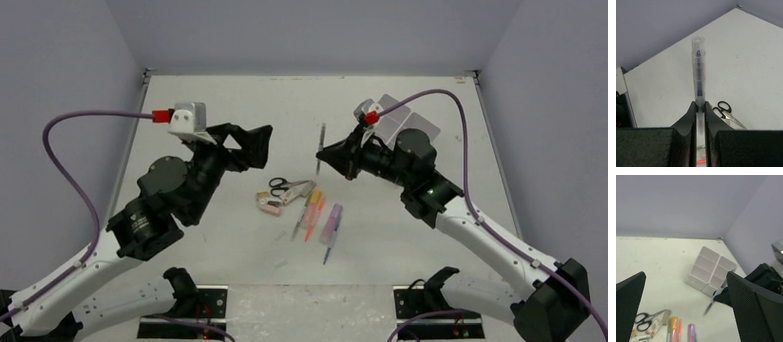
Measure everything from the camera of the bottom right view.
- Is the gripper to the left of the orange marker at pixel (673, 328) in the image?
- no
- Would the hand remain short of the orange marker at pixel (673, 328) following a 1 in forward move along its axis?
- yes
